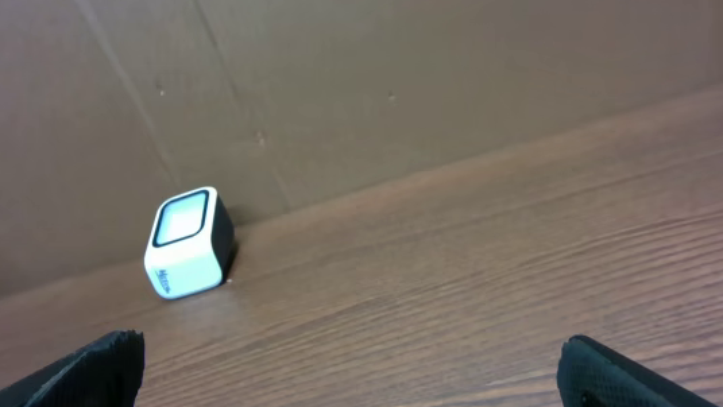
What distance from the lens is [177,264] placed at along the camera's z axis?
0.51 metres

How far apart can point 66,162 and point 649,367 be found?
0.72 metres

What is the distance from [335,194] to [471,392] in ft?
1.30

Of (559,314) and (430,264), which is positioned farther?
(430,264)

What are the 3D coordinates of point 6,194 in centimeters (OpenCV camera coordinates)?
(-54.7, -1.4, 65.5)

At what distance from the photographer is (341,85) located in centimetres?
57.5

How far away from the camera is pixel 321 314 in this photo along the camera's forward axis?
41.4 cm

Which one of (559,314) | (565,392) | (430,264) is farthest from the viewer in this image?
(430,264)

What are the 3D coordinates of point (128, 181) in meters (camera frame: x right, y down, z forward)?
(-0.346, -0.033, 0.640)

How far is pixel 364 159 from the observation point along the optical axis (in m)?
0.62

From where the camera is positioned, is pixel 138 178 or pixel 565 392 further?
pixel 138 178

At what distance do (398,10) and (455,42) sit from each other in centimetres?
8.2

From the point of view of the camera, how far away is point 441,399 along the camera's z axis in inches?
11.58

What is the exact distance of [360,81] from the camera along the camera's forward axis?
57.3 cm

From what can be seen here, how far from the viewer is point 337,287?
0.44m

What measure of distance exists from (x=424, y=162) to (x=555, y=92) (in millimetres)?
194

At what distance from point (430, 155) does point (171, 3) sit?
38.8cm

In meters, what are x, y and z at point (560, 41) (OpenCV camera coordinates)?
(0.250, -0.205, 0.550)

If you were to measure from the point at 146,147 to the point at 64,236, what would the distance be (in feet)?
0.74

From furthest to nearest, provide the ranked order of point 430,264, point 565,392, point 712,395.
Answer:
point 430,264
point 712,395
point 565,392

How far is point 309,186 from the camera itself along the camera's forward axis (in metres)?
0.64

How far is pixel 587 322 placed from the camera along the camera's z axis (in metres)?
0.31

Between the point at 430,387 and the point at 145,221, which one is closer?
the point at 430,387
